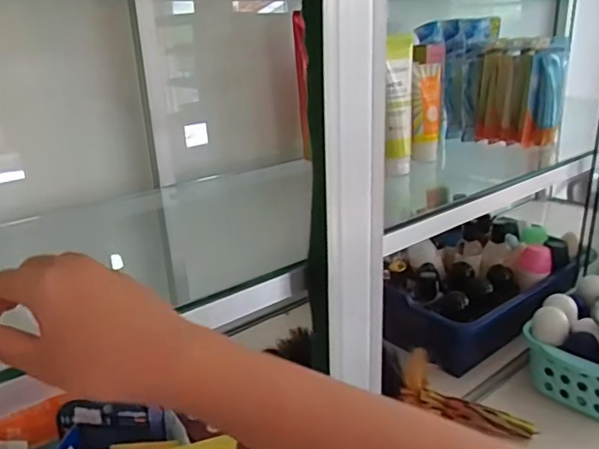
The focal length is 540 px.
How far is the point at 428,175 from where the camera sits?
71.5 cm

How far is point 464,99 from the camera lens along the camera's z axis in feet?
2.544

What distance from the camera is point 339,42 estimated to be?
1.152ft

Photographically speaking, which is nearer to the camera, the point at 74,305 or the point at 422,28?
the point at 74,305

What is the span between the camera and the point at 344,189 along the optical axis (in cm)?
38.6

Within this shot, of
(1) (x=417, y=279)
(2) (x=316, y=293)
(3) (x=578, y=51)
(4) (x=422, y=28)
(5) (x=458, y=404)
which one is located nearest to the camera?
(2) (x=316, y=293)

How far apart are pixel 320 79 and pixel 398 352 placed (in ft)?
1.301

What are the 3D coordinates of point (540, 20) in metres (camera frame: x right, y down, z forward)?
(0.525, -0.443, 1.150)

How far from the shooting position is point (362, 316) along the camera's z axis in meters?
0.436

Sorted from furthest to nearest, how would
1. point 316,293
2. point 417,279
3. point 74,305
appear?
point 417,279
point 316,293
point 74,305

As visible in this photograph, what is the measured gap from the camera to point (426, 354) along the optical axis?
646 mm

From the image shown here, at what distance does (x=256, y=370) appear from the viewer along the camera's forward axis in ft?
0.921

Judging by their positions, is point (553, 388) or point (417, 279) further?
point (417, 279)

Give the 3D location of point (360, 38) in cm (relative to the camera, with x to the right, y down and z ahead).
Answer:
(4.1, -12.5, 36.1)

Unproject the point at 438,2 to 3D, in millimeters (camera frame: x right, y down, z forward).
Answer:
(344, -550, 1316)

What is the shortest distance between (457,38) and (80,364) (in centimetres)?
68.2

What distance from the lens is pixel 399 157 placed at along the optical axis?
0.635m

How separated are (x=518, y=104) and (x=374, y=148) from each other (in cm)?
43.2

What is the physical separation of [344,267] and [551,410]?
0.391 m

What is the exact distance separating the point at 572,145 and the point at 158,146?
1014 millimetres

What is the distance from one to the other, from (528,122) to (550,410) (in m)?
0.373

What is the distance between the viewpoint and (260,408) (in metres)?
0.277

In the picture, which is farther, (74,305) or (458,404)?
(458,404)
